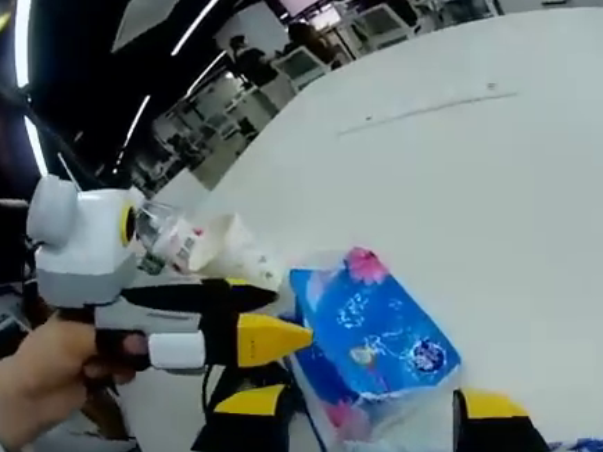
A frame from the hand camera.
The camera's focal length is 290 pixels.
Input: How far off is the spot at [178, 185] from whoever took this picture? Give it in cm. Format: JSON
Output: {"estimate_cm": 206.1}
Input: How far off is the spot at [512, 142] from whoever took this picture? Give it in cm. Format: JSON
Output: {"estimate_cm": 21.4}
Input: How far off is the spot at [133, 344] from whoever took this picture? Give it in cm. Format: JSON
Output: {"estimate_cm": 13.3}
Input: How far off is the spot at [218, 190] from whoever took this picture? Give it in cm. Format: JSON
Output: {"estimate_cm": 76.5}
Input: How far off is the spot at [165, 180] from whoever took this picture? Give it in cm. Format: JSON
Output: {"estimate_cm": 575.0}
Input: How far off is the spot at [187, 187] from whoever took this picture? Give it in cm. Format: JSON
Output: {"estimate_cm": 208.3}
